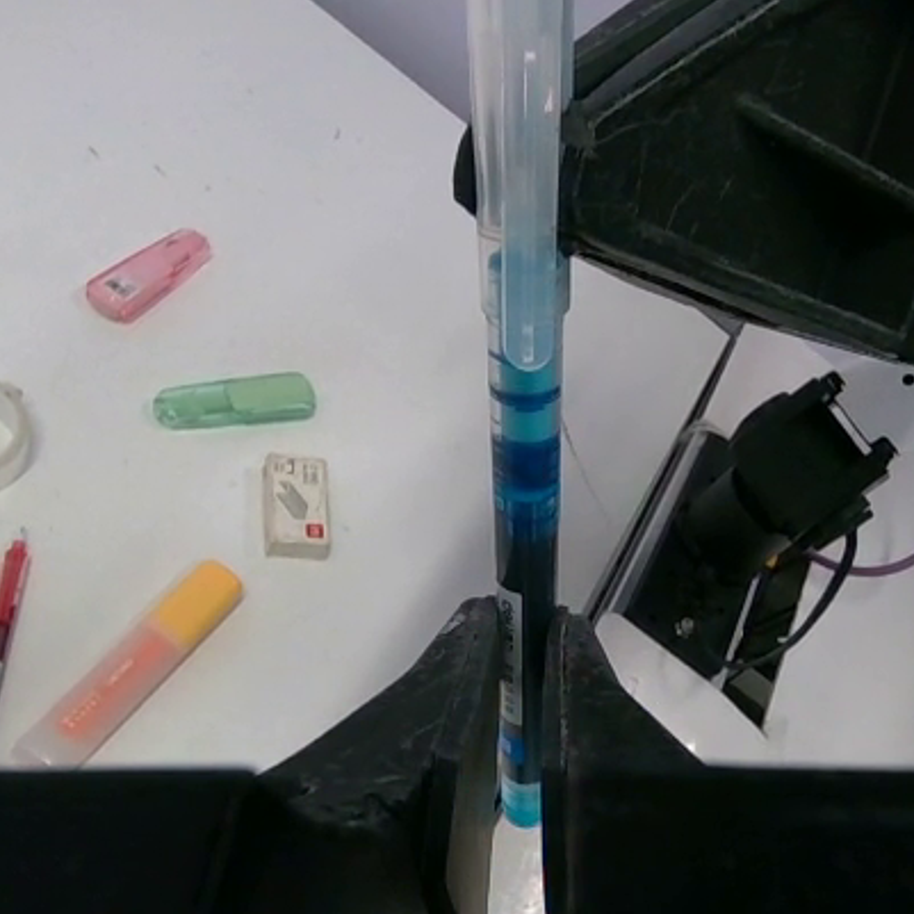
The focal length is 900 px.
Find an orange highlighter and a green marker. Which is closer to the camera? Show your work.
Orange highlighter: pixel (128, 662), depth ≈ 37.7 cm
Green marker: pixel (233, 400), depth ≈ 47.5 cm
Comparison: 37.7 < 47.5
Closer: orange highlighter
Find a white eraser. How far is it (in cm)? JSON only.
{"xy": [297, 502], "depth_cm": 45.8}
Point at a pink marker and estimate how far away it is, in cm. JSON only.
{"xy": [149, 274], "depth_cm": 48.9}
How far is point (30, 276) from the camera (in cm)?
46.6
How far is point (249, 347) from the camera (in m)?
0.51
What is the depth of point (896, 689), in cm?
64.0
